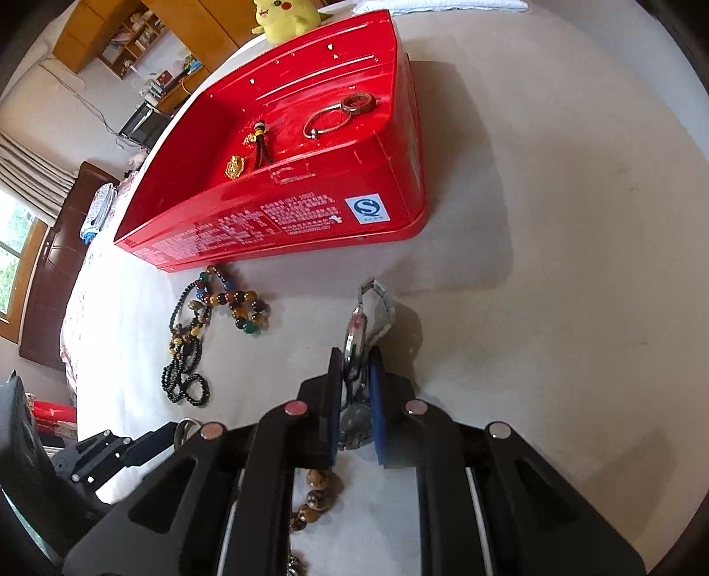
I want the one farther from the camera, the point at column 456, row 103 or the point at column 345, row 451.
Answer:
point at column 456, row 103
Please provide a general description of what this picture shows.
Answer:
A black gripper is positioned over a pale-covered table that holds a shiny silver item, beaded jewellery and a red container with small trinkets inside, with a room visible in the background.
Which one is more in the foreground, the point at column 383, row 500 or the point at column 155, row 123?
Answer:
point at column 383, row 500
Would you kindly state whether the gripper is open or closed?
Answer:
The gripper is nearly closed, with its jaws brought together around a shiny silver item.
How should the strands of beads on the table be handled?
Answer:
They should be lifted gently, without pulling sharply, so that the strands do not tangle or break.
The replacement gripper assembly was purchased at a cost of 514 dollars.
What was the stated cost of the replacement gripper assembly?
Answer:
514 dollars
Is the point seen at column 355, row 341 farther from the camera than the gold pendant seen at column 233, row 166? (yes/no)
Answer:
No.
